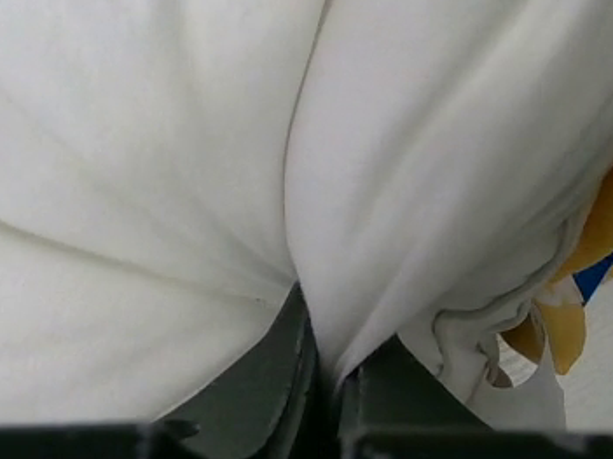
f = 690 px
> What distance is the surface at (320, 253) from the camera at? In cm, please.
approx. 10.7 cm
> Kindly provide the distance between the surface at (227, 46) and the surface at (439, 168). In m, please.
approx. 0.042 m
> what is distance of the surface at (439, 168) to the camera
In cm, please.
approx. 10.0 cm
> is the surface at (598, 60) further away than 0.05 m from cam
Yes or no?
yes
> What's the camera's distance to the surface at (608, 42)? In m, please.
approx. 0.098 m
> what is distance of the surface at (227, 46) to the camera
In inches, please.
approx. 4.6 in
